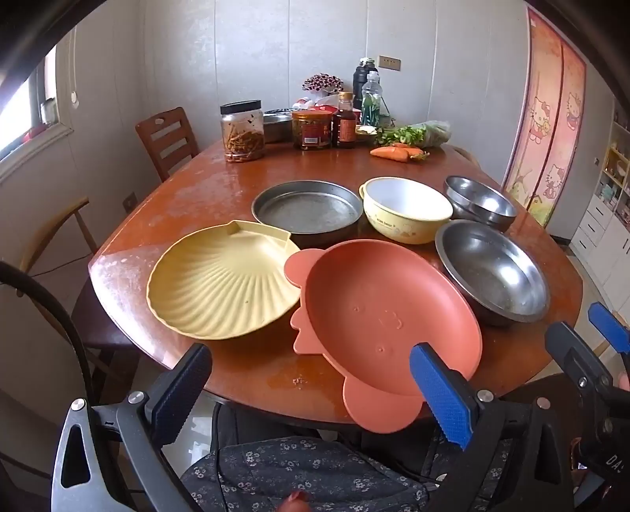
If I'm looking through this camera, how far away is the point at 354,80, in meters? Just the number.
0.681
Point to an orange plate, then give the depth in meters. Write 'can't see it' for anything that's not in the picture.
390,315, 0.191 m
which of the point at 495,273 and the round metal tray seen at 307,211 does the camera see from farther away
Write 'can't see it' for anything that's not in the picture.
round metal tray seen at 307,211
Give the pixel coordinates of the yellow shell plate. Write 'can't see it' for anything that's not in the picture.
225,280
